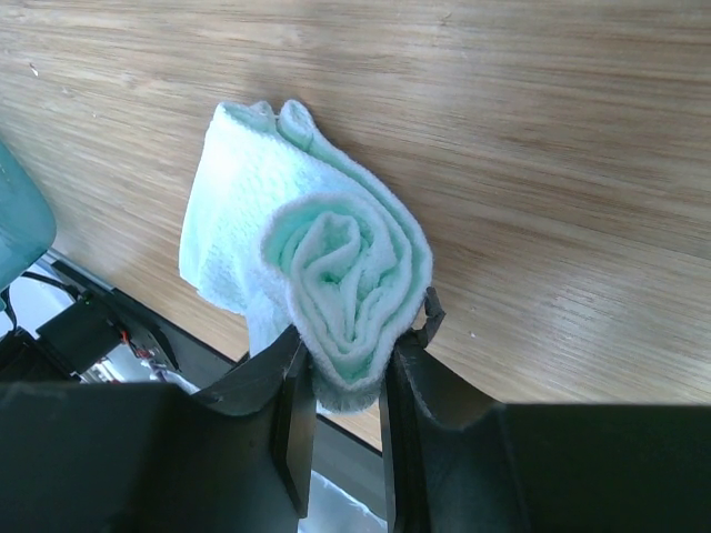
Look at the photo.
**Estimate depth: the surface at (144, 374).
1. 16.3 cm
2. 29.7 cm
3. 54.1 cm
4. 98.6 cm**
3. 54.1 cm

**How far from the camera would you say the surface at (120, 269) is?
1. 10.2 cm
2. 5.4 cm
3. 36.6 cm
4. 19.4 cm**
3. 36.6 cm

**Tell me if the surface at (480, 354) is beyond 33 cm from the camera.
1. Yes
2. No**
2. No

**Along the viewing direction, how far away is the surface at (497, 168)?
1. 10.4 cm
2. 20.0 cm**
1. 10.4 cm

